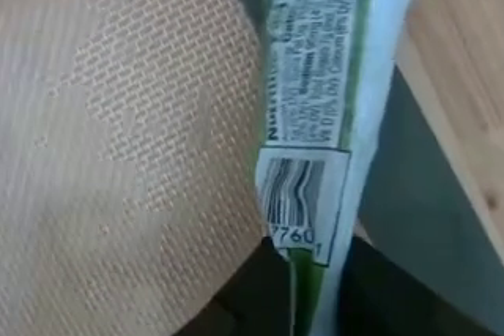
Measure the width of the barcode at (293,175) from the image. Measure in centimeters.
=> 1.0 cm.
